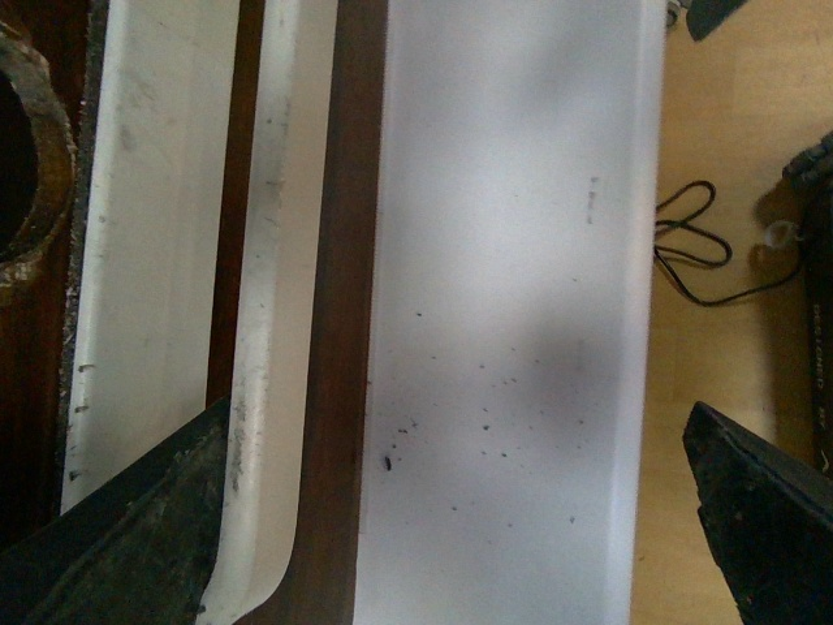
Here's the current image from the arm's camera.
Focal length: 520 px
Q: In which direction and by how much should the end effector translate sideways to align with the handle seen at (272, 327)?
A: 3.5 centimeters to the left
